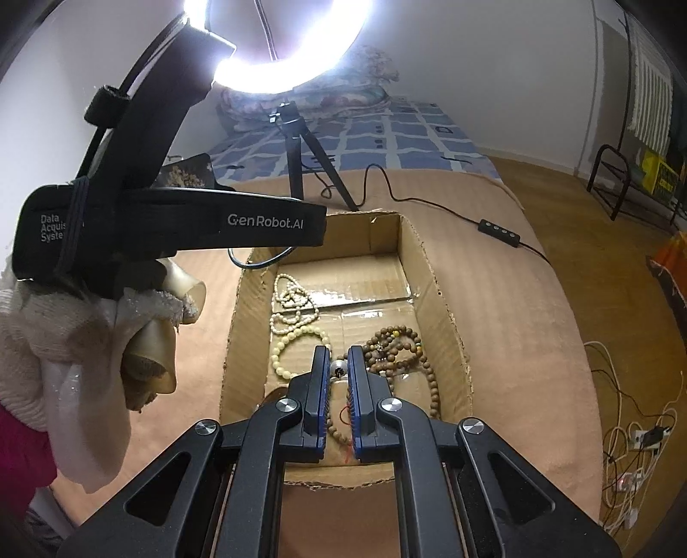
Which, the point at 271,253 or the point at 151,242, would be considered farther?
the point at 271,253

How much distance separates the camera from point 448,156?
1.907 feet

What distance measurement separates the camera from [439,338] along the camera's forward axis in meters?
0.208

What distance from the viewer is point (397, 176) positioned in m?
0.487

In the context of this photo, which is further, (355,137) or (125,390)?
(355,137)

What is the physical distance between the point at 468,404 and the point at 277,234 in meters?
0.155

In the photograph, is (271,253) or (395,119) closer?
(271,253)

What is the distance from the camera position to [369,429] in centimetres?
7.3

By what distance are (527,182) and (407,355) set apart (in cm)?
145.7

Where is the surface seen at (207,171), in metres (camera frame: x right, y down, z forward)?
(-0.193, -0.169, 0.330)

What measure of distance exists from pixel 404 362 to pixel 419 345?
0.97 inches

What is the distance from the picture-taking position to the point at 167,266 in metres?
0.116

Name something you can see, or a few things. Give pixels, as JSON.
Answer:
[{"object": "brown wooden bead strand", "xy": [397, 344]}, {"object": "small silver bead", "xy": [338, 370]}]

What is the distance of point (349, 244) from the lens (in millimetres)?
323

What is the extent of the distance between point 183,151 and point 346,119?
642mm

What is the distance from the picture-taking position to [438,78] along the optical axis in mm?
1049

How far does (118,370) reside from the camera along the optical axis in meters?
0.080

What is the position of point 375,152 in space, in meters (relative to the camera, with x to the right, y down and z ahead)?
(0.094, -0.345, 0.619)
